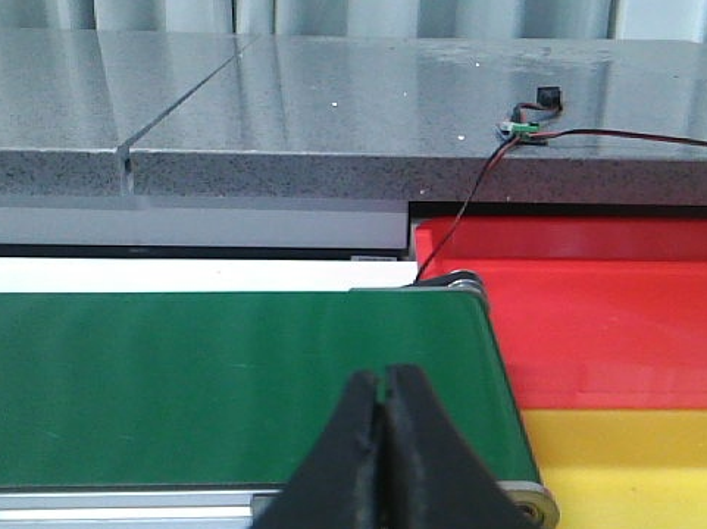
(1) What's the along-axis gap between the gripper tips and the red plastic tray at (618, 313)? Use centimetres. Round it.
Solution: 37
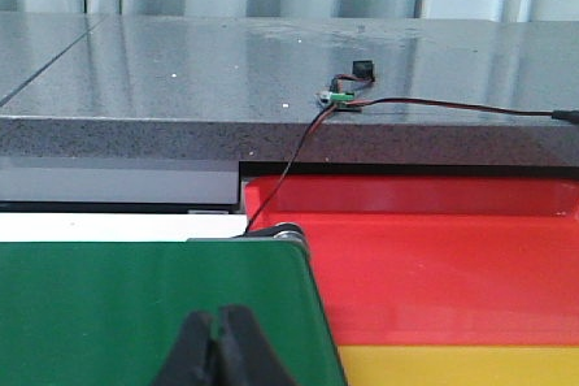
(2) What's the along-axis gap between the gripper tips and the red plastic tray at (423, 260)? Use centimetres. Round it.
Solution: 37
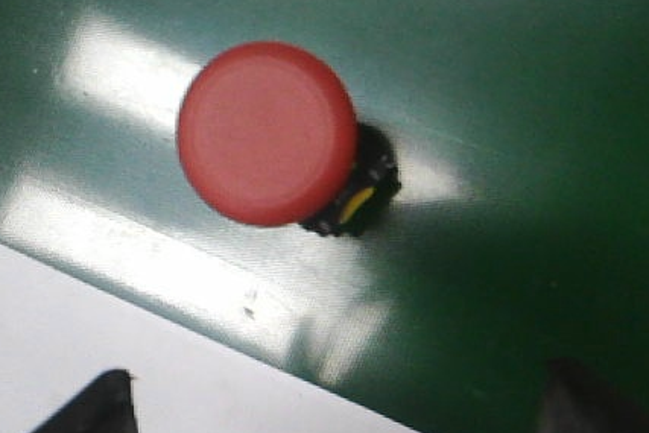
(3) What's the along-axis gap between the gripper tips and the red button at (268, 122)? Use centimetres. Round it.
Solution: 4
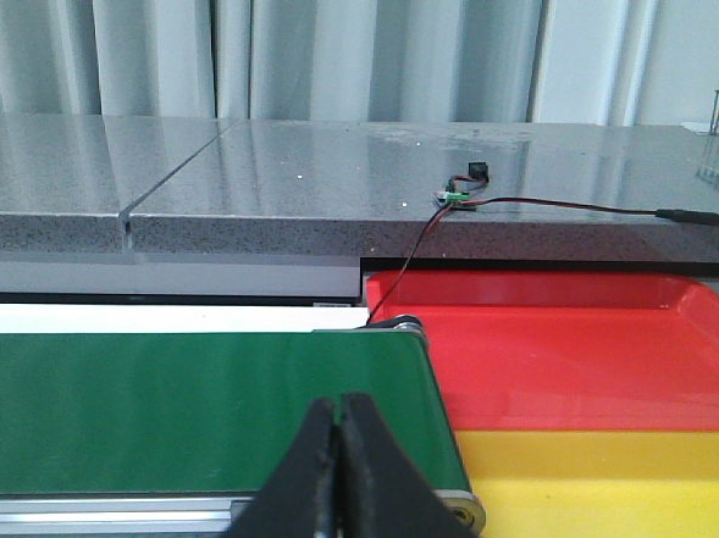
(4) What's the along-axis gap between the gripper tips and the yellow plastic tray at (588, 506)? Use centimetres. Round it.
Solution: 19
